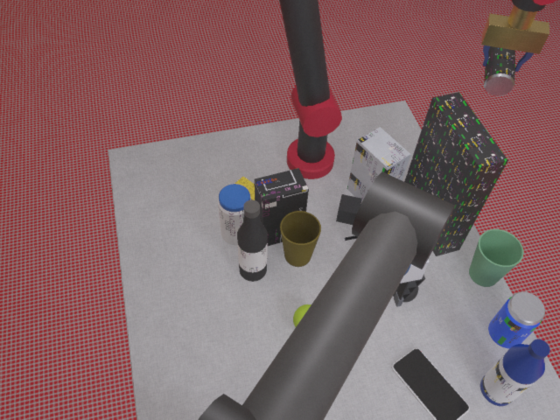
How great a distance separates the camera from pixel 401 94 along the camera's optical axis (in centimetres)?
292.5

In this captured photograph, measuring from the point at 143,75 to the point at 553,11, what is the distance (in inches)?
97.09

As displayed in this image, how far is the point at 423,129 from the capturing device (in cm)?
116.6

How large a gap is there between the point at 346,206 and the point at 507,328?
417 millimetres

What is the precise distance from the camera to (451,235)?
3.890ft

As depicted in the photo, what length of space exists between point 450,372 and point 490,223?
1507 mm

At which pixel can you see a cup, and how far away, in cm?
(498, 253), 120.1 cm

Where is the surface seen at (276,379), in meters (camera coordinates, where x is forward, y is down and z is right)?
(0.570, 0.172, -0.004)

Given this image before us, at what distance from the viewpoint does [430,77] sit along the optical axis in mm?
3008

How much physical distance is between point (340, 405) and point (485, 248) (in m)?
0.458

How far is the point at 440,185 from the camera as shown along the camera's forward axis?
45.22 inches

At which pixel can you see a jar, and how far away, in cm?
[232, 211], 114.2 cm

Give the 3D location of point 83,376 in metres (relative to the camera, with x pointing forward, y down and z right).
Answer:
(2.008, 0.597, -0.704)

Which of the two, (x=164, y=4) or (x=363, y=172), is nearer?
(x=363, y=172)

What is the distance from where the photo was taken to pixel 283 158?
1402 mm

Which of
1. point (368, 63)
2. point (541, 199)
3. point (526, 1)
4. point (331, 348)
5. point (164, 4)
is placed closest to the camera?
point (331, 348)

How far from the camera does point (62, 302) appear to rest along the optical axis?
7.138 feet

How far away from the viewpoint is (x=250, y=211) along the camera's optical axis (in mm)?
1020

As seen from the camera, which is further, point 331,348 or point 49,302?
point 49,302
